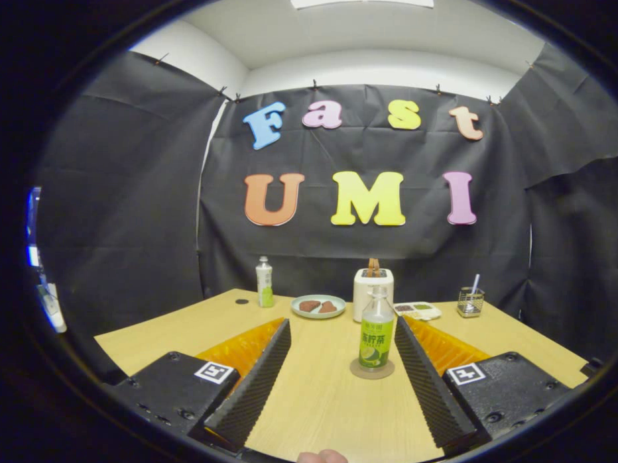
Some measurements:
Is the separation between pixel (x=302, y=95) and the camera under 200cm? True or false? True.
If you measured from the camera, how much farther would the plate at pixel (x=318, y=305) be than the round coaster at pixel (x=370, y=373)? 44.8cm.
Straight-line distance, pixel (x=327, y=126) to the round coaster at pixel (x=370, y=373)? 118.2cm.
